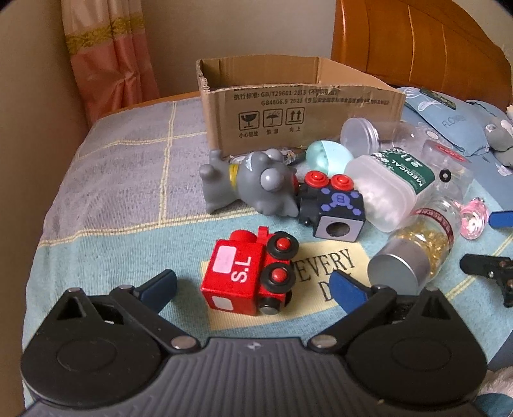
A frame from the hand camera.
Scanning the photo from top to bottom, which of the red toy train or the grey rubber animal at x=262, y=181 would you reach first? Answer in JSON. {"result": "the grey rubber animal"}
If the photo were read like a map with north at the top, which of the grey rubber animal or the red toy train would be further north? Answer in JSON. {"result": "the grey rubber animal"}
